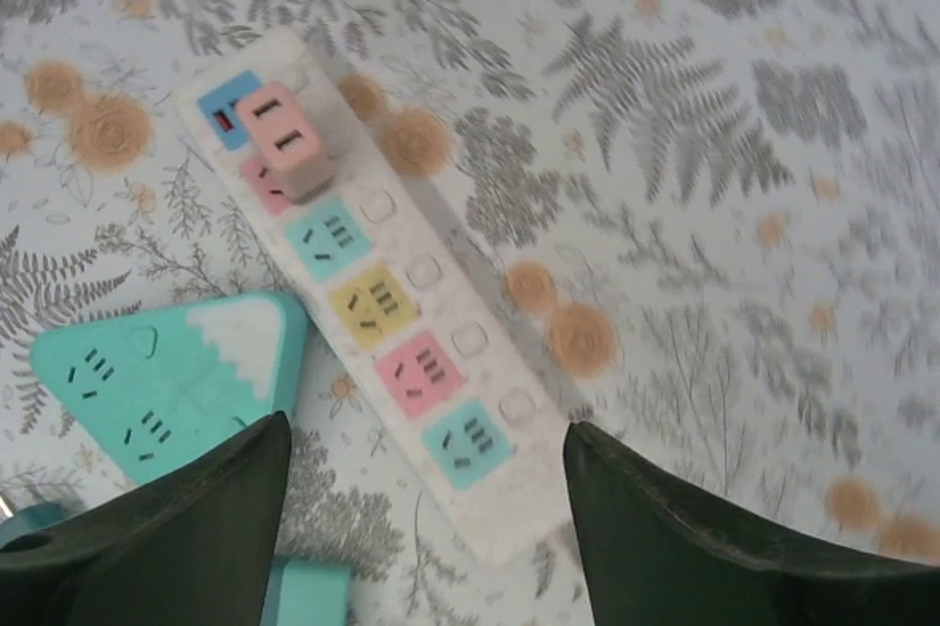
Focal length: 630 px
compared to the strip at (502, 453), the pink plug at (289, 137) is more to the left in this shot.
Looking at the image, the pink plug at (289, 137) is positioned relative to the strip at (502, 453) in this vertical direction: up.
